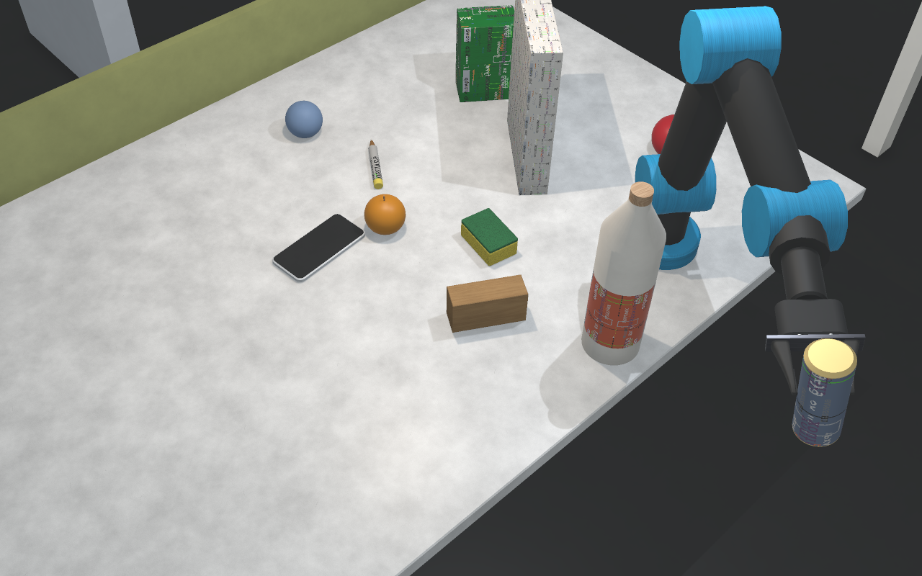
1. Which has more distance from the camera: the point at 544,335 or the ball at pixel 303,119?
the ball at pixel 303,119
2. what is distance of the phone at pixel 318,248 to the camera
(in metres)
1.62 metres
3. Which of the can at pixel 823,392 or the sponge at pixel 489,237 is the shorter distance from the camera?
the can
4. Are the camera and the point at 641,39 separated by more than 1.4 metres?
yes
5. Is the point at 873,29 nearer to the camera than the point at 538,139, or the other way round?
the point at 538,139
